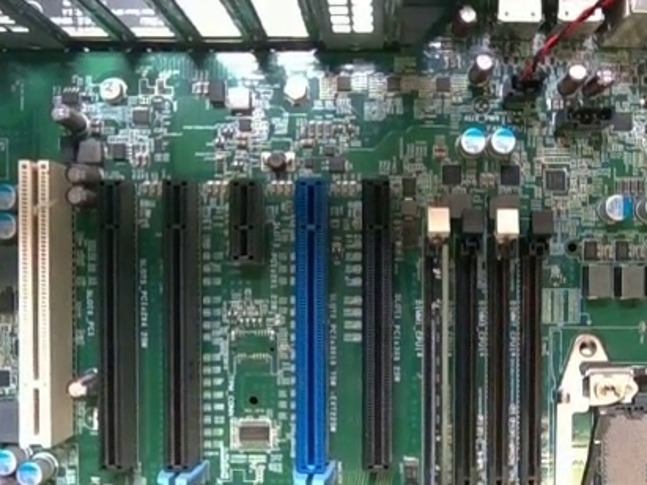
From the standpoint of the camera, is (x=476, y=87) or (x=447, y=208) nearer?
(x=447, y=208)

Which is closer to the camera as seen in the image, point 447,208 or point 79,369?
point 447,208

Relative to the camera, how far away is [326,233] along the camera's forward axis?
0.199 meters

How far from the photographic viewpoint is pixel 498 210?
0.582 feet

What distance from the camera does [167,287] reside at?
0.660 ft

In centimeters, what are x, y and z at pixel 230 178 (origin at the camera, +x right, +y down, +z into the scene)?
(-2.9, -2.0, 20.4)

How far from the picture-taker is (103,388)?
0.196 meters

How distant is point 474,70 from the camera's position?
19.1 centimetres

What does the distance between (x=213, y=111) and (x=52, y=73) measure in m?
0.053

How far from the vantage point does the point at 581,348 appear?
190 millimetres

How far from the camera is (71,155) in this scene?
20.9 cm

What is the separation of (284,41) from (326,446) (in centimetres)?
12.8

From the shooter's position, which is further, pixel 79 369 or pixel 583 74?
pixel 79 369

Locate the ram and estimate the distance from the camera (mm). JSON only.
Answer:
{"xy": [436, 369], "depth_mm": 194}

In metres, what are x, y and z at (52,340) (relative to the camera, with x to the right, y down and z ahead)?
(-0.081, 0.030, 0.194)

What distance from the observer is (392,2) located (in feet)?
0.562

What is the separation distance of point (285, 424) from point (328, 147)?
9.0cm

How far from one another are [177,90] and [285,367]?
9.6cm
